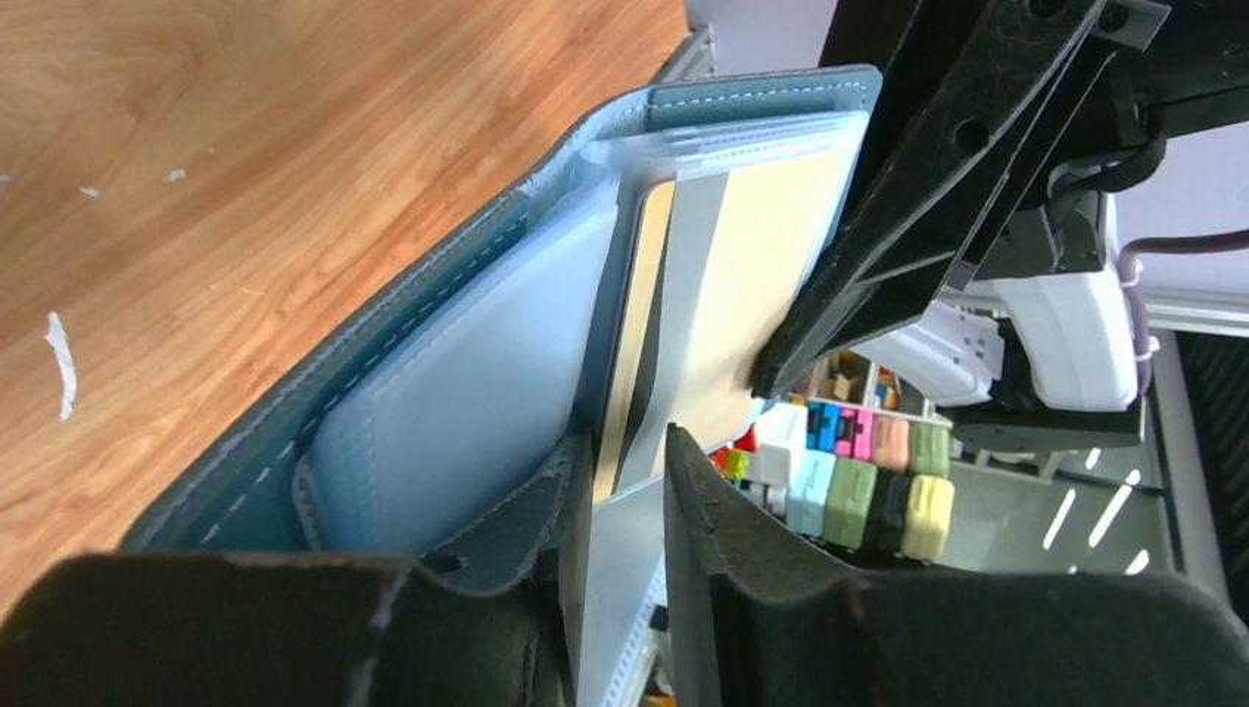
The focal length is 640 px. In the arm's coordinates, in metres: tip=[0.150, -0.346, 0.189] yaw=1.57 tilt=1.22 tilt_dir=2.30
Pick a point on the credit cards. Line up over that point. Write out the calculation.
Credit cards: at (691, 295)
Going straight down, the gripper lands at: (178, 355)
Offset right in the picture ~ -0.008 m (as if seen from straight overhead; perspective puts the point's pixel right of the landing spot)
Offset up in the picture ~ 0.035 m
Picture right, in the arm's axes = (cos(yaw), sin(yaw)) = (cos(1.57), sin(1.57)) = (0.001, 1.000)
Picture up, in the arm's axes = (-sin(yaw), cos(yaw)) = (-1.000, 0.001)
Move = offset right * picture right + offset up * picture up = -0.008 * (0.001, 1.000) + 0.035 * (-1.000, 0.001) = (-0.035, -0.008) m
New position = tip + move = (0.150, -0.346) + (-0.035, -0.008) = (0.115, -0.354) m
Distance to move = sqrt((-0.035)**2 + (-0.008)**2) = 0.036 m
Lined up before the move (within 0.02 m)? 0.036 >= 0.02, so no
